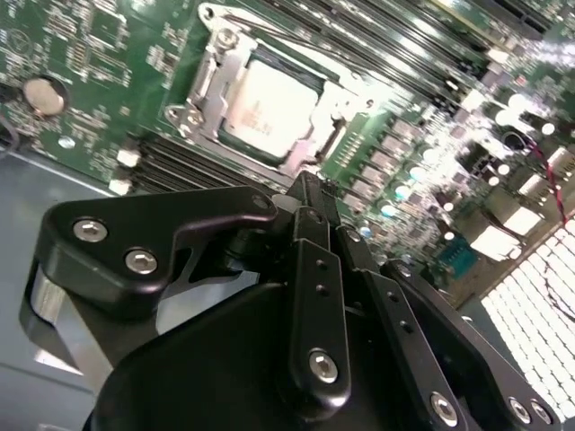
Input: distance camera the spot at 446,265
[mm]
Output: 247 mm
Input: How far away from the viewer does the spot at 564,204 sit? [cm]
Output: 19.1 cm
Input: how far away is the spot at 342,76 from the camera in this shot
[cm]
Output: 18.8 cm
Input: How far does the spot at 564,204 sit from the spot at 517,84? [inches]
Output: 2.7 in
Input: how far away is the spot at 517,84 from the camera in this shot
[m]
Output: 0.188 m
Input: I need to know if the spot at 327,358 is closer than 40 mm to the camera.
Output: nope
